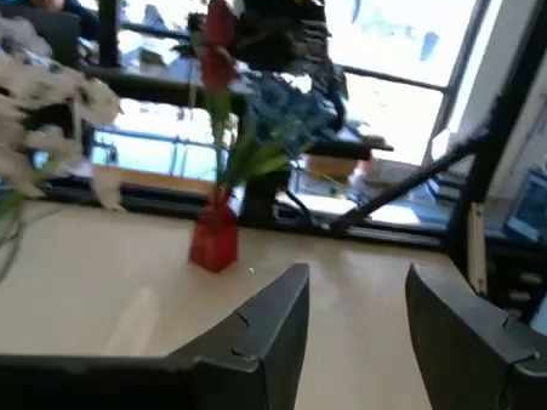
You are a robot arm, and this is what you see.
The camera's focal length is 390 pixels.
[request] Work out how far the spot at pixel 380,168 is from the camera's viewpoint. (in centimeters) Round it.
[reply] Looks like 337 cm.
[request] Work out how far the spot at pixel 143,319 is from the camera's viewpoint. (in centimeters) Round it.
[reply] Looks like 45 cm.
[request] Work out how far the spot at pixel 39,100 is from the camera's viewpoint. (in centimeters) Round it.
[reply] Looks like 22 cm.
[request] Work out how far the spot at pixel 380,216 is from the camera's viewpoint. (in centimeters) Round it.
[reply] Looks like 75 cm.
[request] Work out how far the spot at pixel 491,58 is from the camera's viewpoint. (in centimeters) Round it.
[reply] Looks like 289 cm.
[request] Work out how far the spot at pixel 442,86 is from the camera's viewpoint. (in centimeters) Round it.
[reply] Looks like 324 cm.
